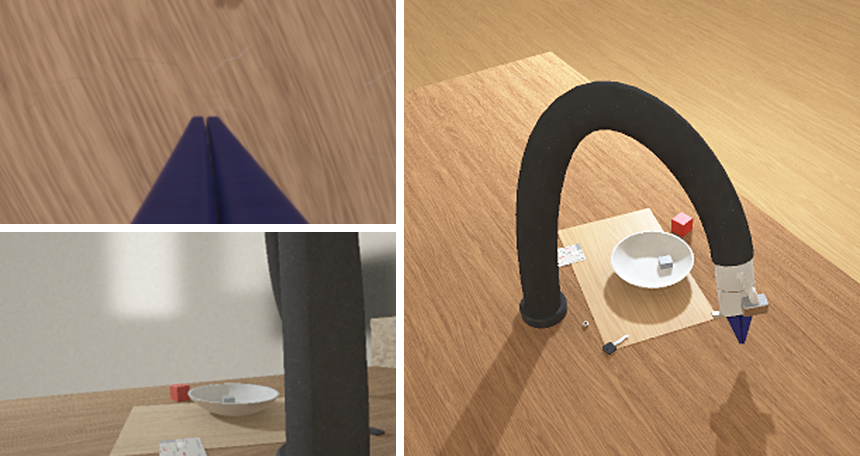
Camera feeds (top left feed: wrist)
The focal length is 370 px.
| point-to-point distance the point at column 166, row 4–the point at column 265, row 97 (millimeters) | 52 |
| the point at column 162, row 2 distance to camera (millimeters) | 136 |
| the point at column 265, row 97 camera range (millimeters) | 143 |
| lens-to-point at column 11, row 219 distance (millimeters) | 157 |
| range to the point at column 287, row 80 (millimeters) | 141 |
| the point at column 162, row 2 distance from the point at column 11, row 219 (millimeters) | 121 |
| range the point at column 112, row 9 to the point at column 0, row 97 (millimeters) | 62 |
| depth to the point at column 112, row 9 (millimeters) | 137 |
